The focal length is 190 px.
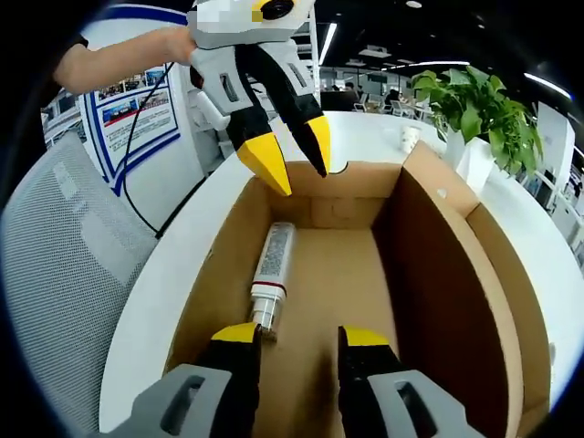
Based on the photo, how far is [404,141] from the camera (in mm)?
456

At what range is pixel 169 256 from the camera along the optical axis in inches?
8.96

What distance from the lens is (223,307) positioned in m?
0.113

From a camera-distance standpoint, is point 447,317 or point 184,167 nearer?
point 447,317

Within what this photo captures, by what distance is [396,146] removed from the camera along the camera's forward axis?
20.20 inches

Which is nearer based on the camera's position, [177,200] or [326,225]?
[326,225]

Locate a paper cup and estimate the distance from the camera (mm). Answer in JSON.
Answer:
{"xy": [411, 136], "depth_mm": 432}

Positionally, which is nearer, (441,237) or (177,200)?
(441,237)

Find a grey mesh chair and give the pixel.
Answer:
[64, 301]

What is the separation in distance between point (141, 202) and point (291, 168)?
5.571 feet

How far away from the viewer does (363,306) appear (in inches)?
6.35

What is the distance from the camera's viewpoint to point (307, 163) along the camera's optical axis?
0.612 ft

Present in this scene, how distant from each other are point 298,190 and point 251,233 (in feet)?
0.241

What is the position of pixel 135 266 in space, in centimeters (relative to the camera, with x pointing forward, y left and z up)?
(21.5, 25.3, -4.8)

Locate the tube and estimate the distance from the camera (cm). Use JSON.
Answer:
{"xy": [274, 260], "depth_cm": 17.4}

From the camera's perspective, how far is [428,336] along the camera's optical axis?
107mm

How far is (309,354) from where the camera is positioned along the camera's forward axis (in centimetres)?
13.4

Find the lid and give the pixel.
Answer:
[502,274]

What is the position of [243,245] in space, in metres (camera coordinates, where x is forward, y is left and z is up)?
(0.151, 0.046, -0.007)

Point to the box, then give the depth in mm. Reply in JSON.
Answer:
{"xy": [429, 265], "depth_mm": 126}

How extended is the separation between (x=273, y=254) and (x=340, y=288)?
0.237 ft

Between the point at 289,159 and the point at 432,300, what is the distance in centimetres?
41.5

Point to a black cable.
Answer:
[126,172]
